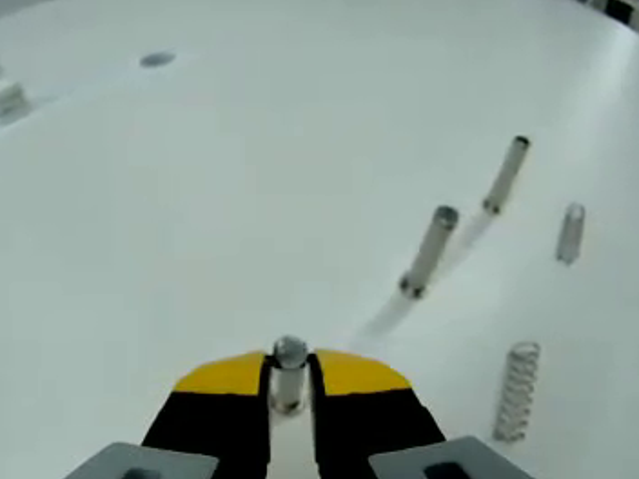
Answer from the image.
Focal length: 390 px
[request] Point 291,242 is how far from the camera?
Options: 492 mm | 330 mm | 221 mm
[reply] 221 mm
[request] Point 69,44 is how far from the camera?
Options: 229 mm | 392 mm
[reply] 392 mm
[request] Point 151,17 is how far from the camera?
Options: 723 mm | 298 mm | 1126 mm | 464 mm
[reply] 464 mm
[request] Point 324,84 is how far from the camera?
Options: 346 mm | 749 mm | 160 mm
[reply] 346 mm
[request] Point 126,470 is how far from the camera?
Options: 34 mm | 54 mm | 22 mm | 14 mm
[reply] 54 mm
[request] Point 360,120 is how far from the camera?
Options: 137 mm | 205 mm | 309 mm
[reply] 309 mm
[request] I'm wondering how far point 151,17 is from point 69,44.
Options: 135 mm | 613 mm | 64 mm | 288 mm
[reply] 135 mm
